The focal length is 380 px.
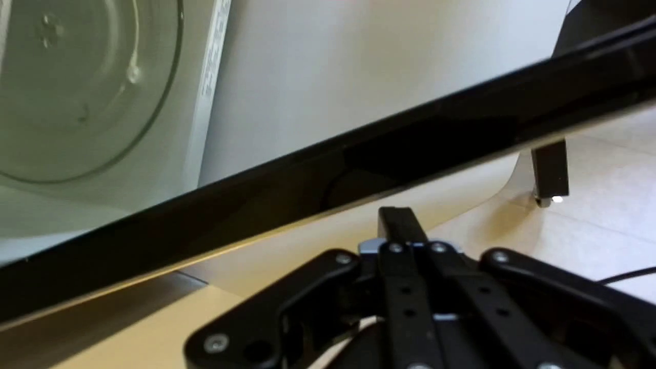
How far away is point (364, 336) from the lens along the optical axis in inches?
3.57

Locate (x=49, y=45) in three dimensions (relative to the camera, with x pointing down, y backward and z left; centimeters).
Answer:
(-16.9, -45.2, 33.7)

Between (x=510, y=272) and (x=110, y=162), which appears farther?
(x=110, y=162)

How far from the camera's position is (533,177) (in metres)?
1.140

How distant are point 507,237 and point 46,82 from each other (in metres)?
1.168

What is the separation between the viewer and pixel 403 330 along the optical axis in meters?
0.082

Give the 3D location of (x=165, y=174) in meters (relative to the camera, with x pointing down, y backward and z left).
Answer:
(-0.014, -0.461, 0.202)

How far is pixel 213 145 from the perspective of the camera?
51.2cm

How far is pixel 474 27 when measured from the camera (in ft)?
1.433

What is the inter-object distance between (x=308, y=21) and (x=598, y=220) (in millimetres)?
1074

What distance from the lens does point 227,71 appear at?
1.658 ft

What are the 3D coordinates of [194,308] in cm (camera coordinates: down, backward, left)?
(15.9, -48.8, 17.7)

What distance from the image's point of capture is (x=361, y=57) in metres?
0.466

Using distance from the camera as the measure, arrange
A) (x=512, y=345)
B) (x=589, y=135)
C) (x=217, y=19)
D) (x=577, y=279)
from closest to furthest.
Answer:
(x=512, y=345), (x=577, y=279), (x=217, y=19), (x=589, y=135)

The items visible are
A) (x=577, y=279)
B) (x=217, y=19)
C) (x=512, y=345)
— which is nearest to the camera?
(x=512, y=345)

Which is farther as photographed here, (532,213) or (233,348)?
(532,213)

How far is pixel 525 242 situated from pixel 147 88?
1106 mm

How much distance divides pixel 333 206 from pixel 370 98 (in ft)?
1.163

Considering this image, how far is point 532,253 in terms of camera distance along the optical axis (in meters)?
1.144

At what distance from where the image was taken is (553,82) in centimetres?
10.8

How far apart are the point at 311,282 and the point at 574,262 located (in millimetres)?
1265

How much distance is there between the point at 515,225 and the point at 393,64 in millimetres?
891

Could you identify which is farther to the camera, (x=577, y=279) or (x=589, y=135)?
(x=589, y=135)
